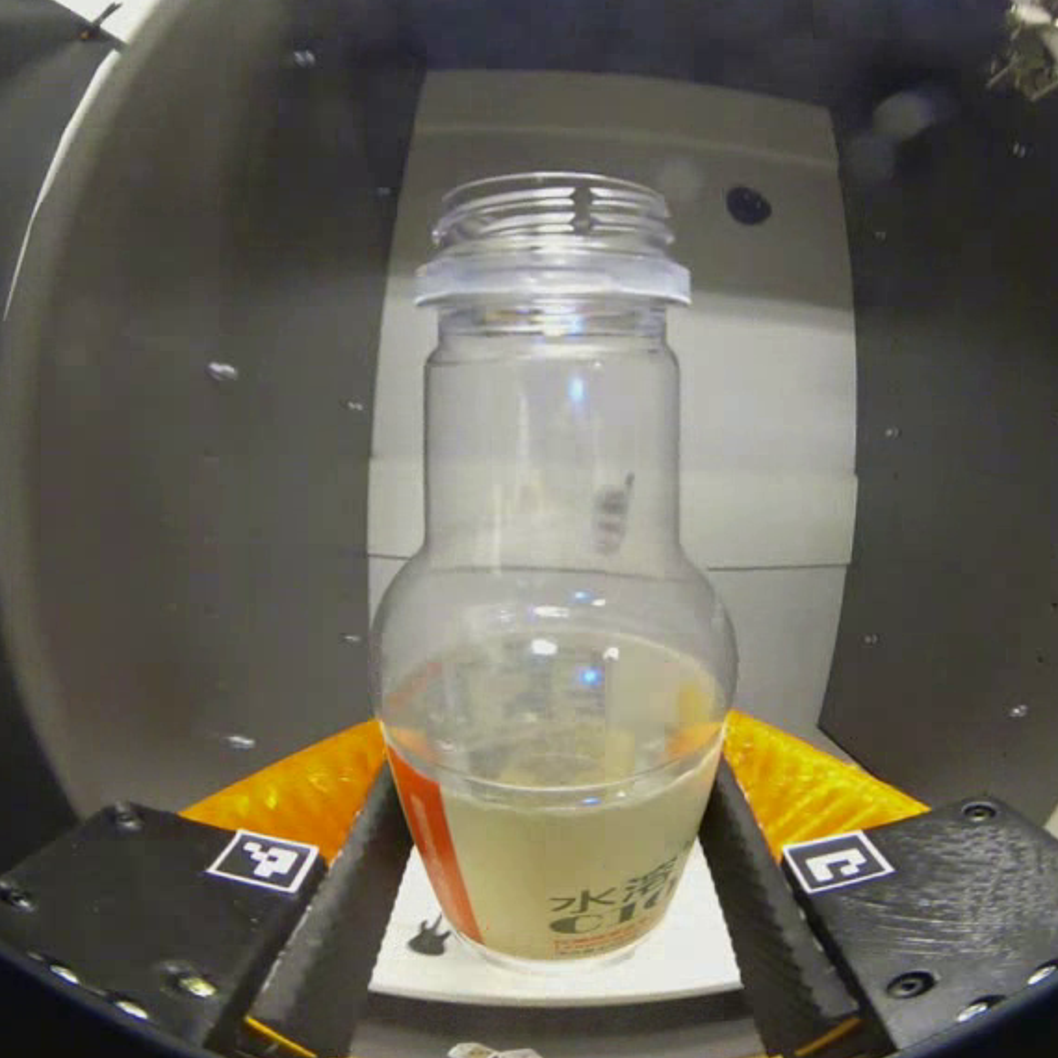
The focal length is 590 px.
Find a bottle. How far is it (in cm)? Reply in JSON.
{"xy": [554, 665], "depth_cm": 8.0}
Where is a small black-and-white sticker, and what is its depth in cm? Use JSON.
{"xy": [266, 860], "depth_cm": 6.3}
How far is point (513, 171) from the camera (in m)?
0.372
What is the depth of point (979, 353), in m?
0.247
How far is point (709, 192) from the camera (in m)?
0.379
